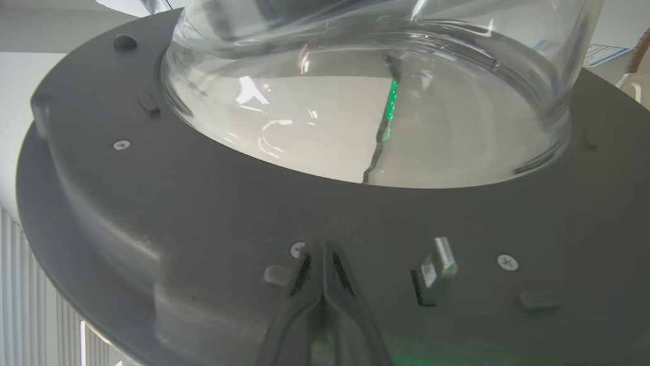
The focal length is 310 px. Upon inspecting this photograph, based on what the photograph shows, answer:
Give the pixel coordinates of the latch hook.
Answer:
(435,275)

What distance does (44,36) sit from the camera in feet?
4.700

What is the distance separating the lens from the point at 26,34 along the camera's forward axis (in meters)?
1.419

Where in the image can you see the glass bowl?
(376, 99)

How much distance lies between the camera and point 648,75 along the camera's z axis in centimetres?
33.8

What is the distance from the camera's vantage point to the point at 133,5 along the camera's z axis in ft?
1.373

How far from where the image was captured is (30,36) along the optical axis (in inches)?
55.61

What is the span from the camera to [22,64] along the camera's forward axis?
4.411 feet
